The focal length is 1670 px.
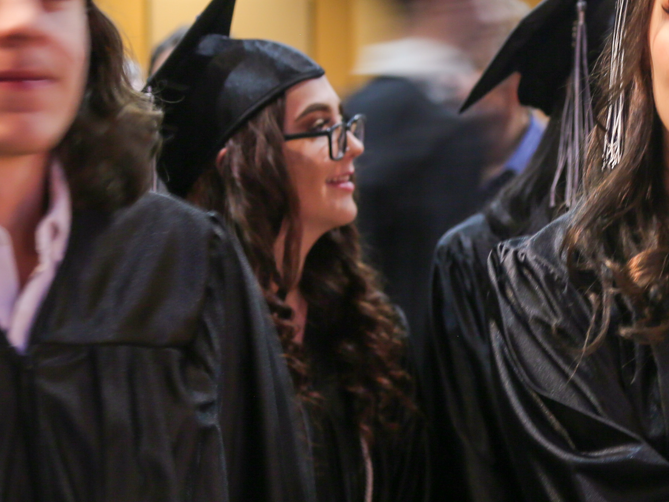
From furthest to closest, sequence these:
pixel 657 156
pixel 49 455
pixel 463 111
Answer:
pixel 463 111, pixel 657 156, pixel 49 455

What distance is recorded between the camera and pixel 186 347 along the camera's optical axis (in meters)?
1.70

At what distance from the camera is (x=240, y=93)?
9.69 ft

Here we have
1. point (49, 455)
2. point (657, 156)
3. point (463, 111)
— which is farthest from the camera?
point (463, 111)

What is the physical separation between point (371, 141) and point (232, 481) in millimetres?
1800

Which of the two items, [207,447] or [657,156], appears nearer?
[207,447]

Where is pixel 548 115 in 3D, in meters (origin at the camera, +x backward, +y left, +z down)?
(-3.36, -0.43, -0.27)

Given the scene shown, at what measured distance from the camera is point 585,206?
6.38ft

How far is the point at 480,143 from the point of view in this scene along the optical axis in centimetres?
355

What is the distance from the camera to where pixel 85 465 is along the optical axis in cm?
163

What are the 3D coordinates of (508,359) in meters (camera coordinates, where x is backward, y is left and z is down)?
(-1.91, -0.20, 0.12)

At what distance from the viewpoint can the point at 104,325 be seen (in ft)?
5.42

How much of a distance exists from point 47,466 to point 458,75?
85.9 inches

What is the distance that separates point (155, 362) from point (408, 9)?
88.5 inches

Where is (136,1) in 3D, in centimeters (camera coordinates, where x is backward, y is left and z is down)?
(-954, 108, -138)

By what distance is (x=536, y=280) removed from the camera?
1931 mm

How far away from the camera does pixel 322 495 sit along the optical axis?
2.69m

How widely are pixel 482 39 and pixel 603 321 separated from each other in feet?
6.79

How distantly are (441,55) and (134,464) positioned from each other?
7.21 feet

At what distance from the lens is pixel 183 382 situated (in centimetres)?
168

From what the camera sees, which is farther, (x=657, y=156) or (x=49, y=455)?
(x=657, y=156)

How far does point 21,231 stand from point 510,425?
0.58 m

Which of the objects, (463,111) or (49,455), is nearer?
(49,455)
